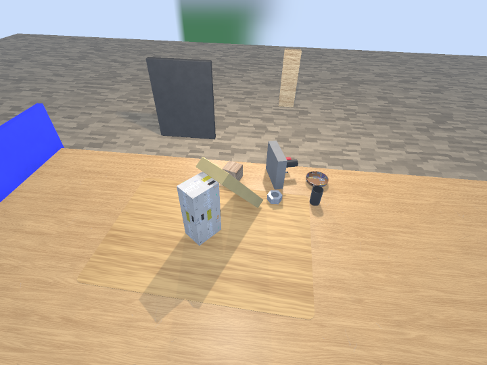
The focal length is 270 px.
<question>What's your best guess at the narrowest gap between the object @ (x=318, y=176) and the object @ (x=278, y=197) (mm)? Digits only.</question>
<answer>110</answer>
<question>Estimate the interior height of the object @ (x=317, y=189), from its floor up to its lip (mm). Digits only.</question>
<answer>43</answer>
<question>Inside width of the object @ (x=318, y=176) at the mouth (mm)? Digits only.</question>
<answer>68</answer>
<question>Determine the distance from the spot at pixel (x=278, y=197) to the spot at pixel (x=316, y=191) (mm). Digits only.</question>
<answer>115</answer>
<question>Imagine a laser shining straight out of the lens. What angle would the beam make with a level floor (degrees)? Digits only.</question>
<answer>40</answer>
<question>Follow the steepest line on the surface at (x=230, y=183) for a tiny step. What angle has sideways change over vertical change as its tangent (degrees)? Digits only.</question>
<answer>0</answer>
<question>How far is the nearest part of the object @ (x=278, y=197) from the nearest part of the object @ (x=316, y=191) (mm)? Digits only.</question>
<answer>81</answer>
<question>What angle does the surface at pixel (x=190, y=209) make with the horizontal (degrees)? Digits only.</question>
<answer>90</answer>
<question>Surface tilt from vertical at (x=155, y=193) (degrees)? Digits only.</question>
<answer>90</answer>
